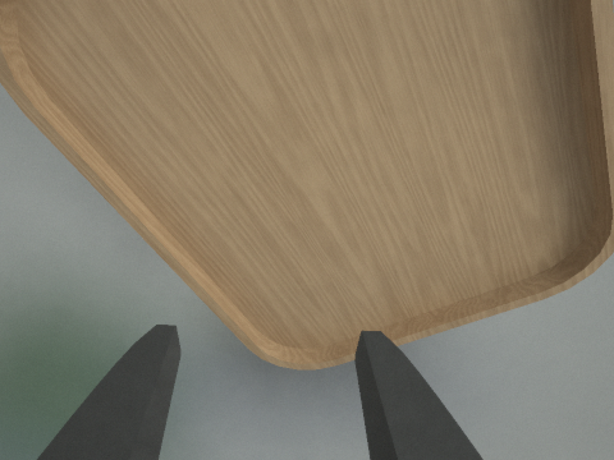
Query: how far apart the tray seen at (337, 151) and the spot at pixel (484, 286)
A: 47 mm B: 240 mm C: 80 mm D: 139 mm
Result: D
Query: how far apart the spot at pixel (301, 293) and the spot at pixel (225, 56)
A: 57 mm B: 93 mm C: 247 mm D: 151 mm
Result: D
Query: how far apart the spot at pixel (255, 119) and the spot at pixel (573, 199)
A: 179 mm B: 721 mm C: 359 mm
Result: A
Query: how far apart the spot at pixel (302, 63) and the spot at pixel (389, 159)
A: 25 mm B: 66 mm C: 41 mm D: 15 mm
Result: B
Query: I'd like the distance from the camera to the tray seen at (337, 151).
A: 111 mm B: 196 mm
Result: B
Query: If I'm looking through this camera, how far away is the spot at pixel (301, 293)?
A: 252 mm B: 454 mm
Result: A
